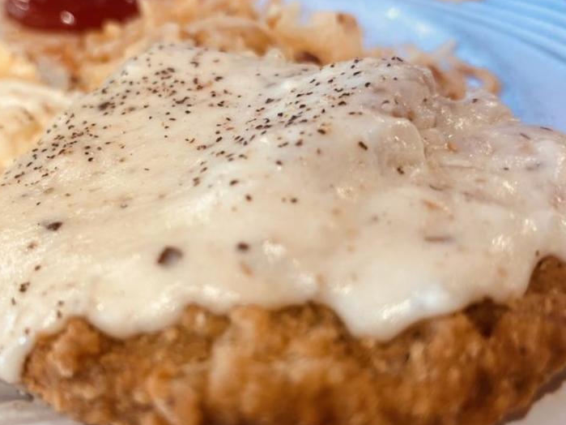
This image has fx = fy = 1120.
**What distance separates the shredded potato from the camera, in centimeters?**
29.2 cm

